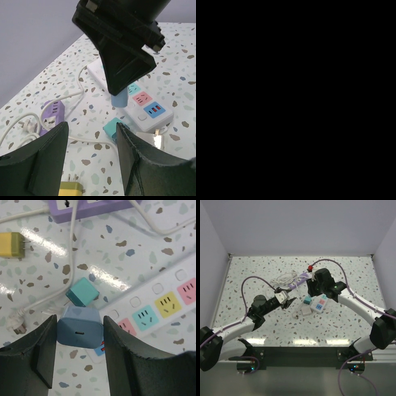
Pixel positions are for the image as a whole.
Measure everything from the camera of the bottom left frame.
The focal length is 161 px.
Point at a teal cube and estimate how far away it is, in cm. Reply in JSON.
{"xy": [83, 292], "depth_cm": 27.1}
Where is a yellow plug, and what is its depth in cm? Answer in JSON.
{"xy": [9, 244], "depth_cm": 27.3}
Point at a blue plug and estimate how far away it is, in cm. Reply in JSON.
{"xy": [79, 332], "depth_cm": 14.4}
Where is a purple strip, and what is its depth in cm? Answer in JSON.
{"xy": [83, 208], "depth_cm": 25.8}
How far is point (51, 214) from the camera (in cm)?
26.2
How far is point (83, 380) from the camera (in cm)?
30.9
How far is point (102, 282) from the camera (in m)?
0.29
